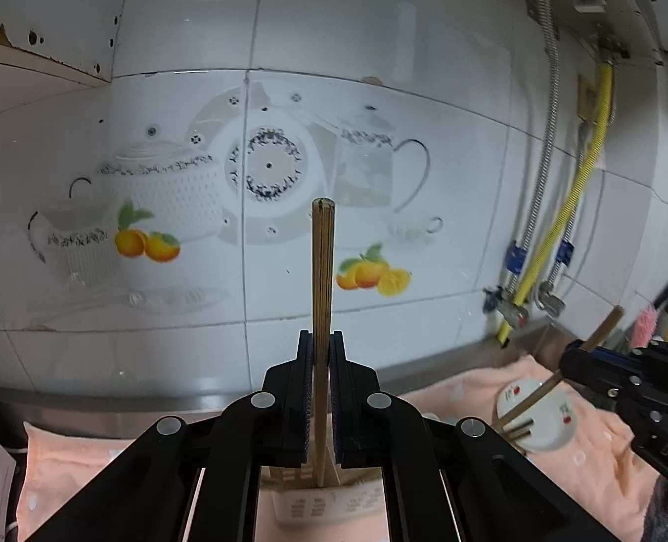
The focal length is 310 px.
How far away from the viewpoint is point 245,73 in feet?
0.686

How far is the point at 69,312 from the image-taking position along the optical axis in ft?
0.758

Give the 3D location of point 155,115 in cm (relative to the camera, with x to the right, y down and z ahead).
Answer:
(-14.7, -12.9, 19.6)

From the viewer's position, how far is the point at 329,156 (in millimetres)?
269

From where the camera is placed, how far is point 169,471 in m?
0.050

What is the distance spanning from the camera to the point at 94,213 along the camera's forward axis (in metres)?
0.208

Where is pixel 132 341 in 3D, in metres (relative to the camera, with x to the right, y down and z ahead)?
(-0.220, 0.079, 0.274)

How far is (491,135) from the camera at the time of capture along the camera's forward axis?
323 mm

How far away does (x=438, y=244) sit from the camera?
14.37 inches

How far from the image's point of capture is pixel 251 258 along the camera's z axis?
0.286m

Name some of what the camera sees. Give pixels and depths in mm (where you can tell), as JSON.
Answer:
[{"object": "tiled wall", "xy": [269, 93], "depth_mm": 224}, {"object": "light wooden chopstick", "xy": [321, 271]}, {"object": "white slotted utensil holder", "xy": [319, 503], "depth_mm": 242}]

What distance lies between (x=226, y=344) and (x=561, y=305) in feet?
1.779

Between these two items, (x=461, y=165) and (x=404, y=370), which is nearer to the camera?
(x=461, y=165)

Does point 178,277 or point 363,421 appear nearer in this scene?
point 363,421

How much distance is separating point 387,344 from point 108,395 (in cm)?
38.8

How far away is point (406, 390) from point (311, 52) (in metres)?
0.451

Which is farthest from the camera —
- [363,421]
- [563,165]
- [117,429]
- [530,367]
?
[530,367]

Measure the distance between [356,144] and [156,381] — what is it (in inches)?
13.80
